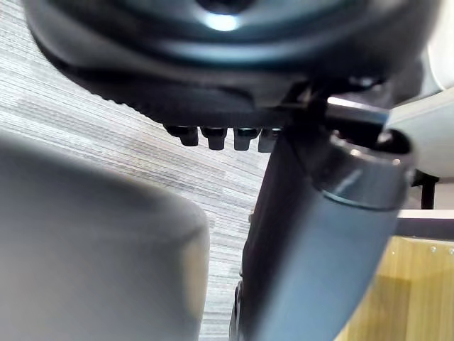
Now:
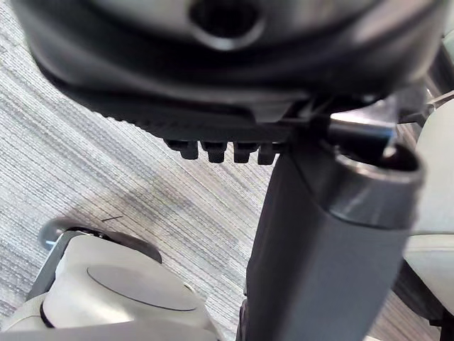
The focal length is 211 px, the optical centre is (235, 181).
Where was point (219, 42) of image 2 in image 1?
moved
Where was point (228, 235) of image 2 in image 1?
[213, 170]
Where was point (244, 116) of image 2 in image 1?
on the gripper
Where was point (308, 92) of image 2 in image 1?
on the gripper
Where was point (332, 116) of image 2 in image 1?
moved
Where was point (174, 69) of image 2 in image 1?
moved
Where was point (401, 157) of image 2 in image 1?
on the gripper
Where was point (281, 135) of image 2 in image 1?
on the gripper
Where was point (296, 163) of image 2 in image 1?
on the gripper
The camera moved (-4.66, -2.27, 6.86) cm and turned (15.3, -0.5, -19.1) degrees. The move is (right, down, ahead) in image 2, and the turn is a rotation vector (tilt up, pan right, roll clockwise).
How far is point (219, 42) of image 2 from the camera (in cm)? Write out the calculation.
Match in image 1: it moved, so can't triangulate
Depth ≈ 4.0 cm
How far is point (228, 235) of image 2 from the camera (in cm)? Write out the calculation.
Match in image 1: (213, 170)
Lens distortion: small
With the camera's turn undone = (213, 170) rotated by (-15.3, 0.5, 19.1) degrees = (210, 219)
Disparity in x = 210 − 228 = -18 px
Pixels from centre = 210 − 235 = -25 px
Depth = (focal length × move right − pixels from centre × move ahead) / disparity = (211 × (-4.66) − (-25) × 6.86) / (-18) = (-983.26 − (-171.5)) / (-18) = -811.76 / (-18) = 45.1 cm
